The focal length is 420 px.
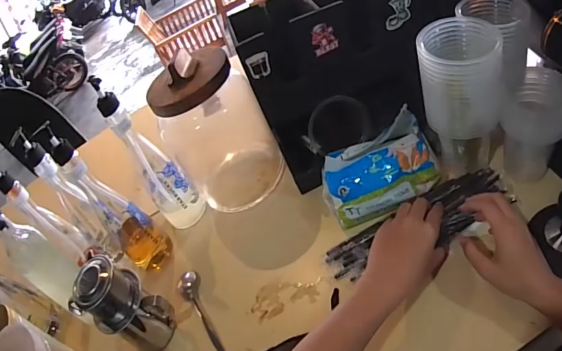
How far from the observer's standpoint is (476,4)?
45.1cm

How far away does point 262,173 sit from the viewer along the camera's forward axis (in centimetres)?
67.9

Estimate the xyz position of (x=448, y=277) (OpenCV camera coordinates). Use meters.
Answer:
(0.192, 0.123, 0.456)

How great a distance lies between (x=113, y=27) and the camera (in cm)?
719.4

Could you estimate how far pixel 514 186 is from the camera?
0.50m

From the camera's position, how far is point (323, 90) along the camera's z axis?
57.9 cm

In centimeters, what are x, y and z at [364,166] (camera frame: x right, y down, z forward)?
(10.6, -1.2, 52.2)

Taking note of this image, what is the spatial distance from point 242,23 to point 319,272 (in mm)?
350

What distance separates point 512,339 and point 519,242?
0.366 feet

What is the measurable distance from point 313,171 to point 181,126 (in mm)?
274

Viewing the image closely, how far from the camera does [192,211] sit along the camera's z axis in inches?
25.96

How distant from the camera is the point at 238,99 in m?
0.74

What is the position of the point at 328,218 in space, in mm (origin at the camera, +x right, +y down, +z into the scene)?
(66, 60, 587)

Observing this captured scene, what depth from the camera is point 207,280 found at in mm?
595

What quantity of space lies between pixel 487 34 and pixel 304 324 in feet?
1.32

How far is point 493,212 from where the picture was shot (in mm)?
398
